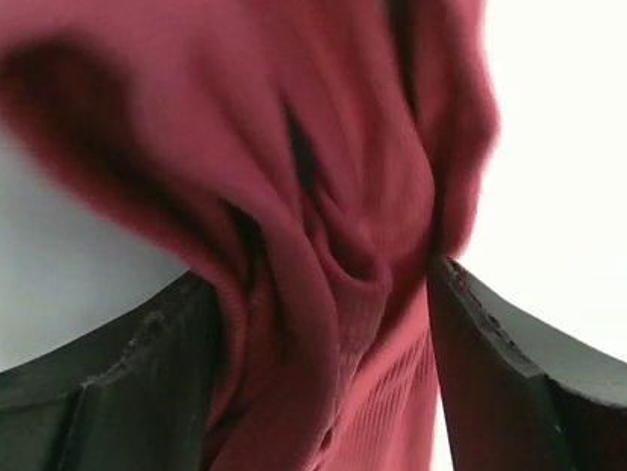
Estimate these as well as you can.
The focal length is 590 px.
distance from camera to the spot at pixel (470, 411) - 0.106 metres
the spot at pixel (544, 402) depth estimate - 0.070 metres
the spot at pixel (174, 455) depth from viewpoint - 0.103 metres
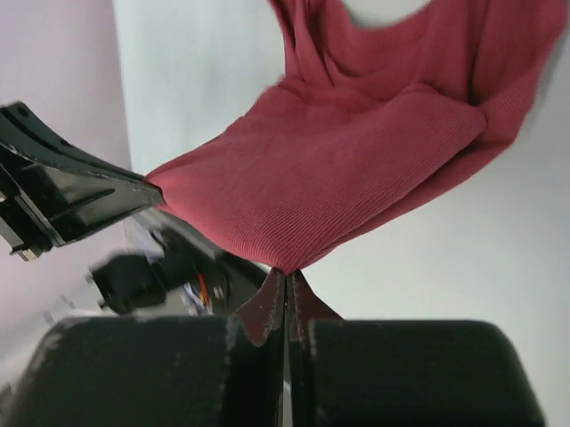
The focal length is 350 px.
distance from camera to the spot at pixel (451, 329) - 0.035 metres
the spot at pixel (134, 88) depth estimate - 0.629 metres
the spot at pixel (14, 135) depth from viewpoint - 0.226 metres
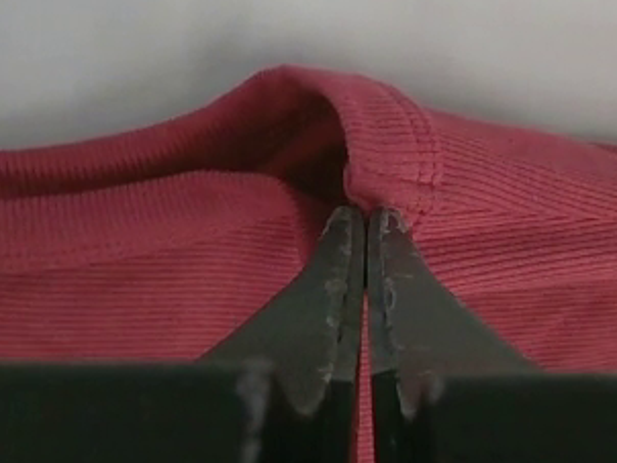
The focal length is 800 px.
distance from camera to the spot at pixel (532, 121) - 0.201 metres
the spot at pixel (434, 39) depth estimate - 0.193 metres
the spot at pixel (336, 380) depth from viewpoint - 0.075 metres
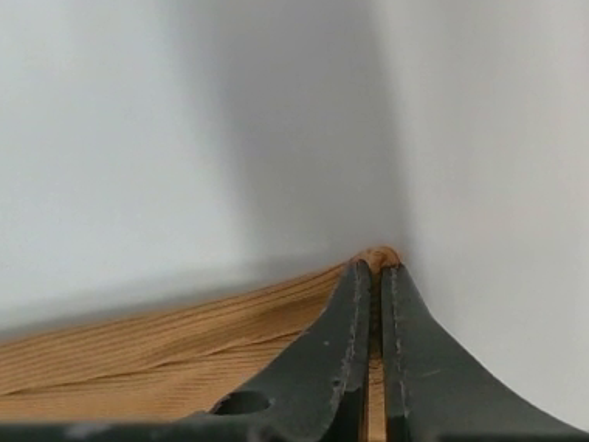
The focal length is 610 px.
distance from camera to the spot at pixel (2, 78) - 0.156 metres
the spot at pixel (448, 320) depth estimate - 0.152 metres
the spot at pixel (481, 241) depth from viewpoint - 0.146 metres
